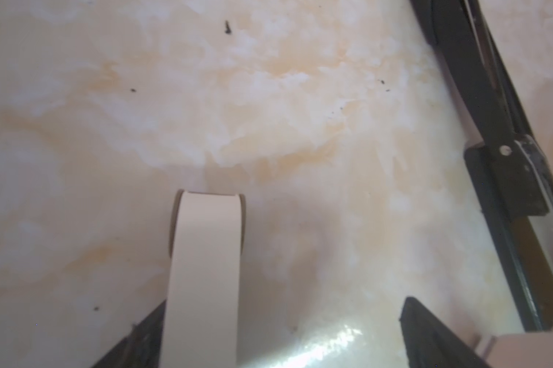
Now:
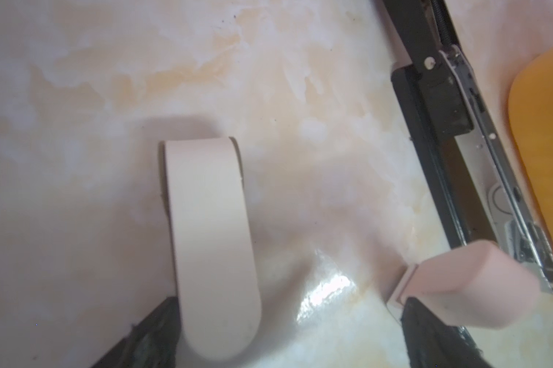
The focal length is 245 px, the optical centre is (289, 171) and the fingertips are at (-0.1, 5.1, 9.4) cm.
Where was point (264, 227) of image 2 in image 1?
[359, 287]
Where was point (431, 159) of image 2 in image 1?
[502, 232]
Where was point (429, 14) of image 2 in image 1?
[503, 103]
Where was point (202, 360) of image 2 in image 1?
out of view
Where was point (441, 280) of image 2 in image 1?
[532, 361]
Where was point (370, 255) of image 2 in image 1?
[449, 319]
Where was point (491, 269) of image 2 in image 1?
out of view
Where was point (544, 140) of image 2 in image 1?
out of view
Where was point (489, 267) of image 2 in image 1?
out of view
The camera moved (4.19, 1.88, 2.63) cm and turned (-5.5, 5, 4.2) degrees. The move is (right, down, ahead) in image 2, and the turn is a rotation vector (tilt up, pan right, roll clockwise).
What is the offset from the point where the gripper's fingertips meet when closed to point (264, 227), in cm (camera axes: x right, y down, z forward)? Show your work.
Same point in image 1: (359, 287)
Lens distortion: small
Corrected for the turn = (359, 287) rotated by (5.5, -5, -4.2) degrees = (341, 253)
Parallax in x = 341 - 264 = 77 px
Pixels from centre = 341 - 289 = 52 px
Depth = (focal length * move right - pixels from centre * move ahead) / parallax = (245 * 4.19 - 52 * 2.63) / 77 = (1026.55 - 136.76) / 77 = 889.79 / 77 = 11.6 cm
Right of the camera ≈ -1.2 cm
Down from the camera ≈ 2.5 cm
Offset = (right, down, depth) - fingertips = (-1.2, 2.5, 11.6) - (-0.1, 5.1, 9.4) = (-1.1, -2.6, 2.2) cm
Between the fingers? no
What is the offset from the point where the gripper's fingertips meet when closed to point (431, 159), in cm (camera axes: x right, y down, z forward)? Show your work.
Same point in image 1: (502, 232)
Lens distortion: small
Corrected for the turn = (502, 232) rotated by (5.5, -5, -4.2) degrees = (467, 191)
Parallax in x = 467 - 431 = 36 px
Pixels from centre = 467 - 289 = 178 px
Depth = (focal length * move right - pixels from centre * move ahead) / parallax = (245 * 4.19 - 178 * 2.63) / 36 = (1026.55 - 468.14) / 36 = 558.41 / 36 = 15.5 cm
Right of the camera = (x - centre x) * depth / focal length = (431 - 289) * 15.5 / 245 = 9.0 cm
Down from the camera = (y - centre y) * depth / focal length = (159 - 171) * 15.5 / 245 = -0.8 cm
Offset = (right, down, depth) - fingertips = (9.0, -0.8, 15.5) - (-0.1, 5.1, 9.4) = (9.1, -5.9, 6.1) cm
Between the fingers? no
